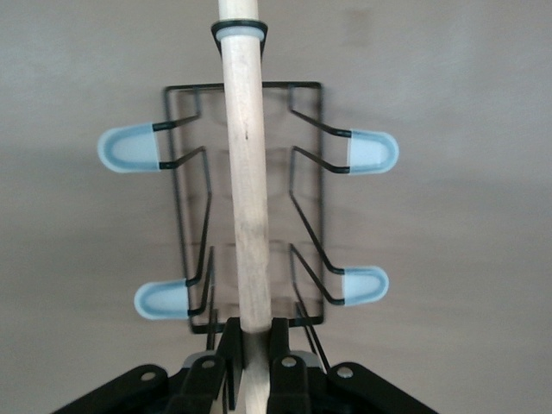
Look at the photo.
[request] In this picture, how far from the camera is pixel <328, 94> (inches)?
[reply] 11.4 inches
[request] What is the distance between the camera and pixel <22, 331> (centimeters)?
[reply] 32.9 centimeters
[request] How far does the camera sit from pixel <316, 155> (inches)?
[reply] 11.9 inches
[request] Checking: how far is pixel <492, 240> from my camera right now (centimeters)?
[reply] 32.9 centimeters
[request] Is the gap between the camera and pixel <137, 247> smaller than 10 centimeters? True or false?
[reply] false
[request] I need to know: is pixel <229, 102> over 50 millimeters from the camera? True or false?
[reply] true
